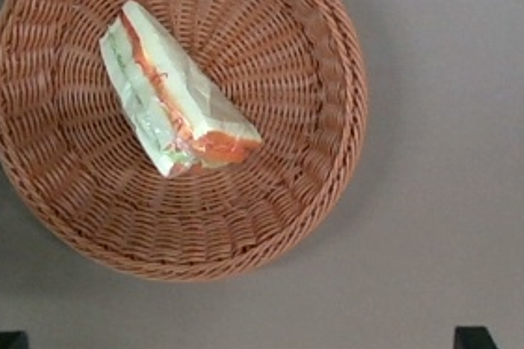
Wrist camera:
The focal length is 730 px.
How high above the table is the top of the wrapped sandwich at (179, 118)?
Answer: about 13.0 cm
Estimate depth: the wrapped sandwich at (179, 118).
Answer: about 48.8 cm
